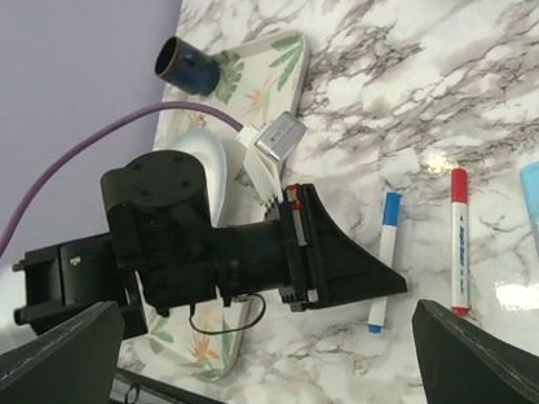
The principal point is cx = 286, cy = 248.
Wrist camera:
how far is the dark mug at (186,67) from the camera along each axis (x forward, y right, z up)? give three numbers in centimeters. [72.2, -14.2, 25.7]
